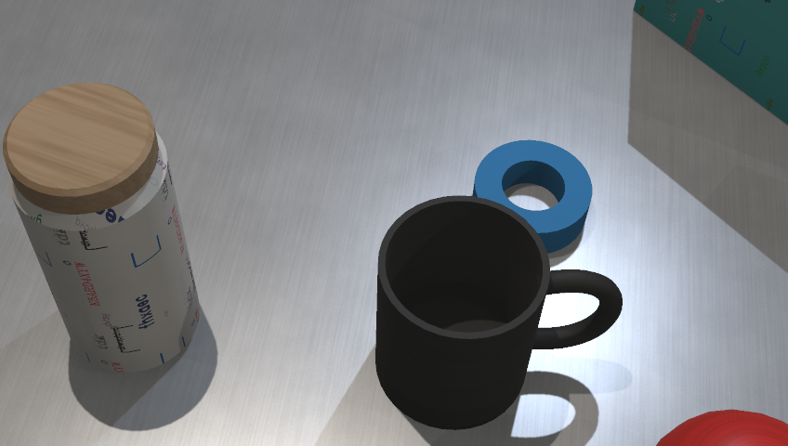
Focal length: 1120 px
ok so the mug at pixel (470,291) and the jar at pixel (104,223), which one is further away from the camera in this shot I'd go with the mug.
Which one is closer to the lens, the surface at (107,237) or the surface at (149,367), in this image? The surface at (107,237), I think.
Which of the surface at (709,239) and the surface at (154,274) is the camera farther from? The surface at (709,239) is further.
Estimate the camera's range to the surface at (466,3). Roughly 26.3 inches.
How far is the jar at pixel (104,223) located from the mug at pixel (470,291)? ~7.3 inches
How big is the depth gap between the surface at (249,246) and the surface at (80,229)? 5.5 inches, approximately.
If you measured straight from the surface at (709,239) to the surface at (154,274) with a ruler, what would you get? My estimate is 11.1 inches.
